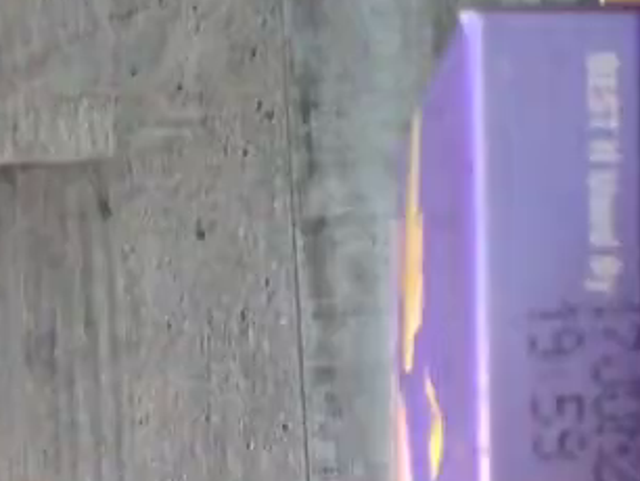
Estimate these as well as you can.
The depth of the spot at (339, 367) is 42 cm.
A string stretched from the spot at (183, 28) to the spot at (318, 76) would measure 5 cm.
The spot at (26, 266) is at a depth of 41 cm.
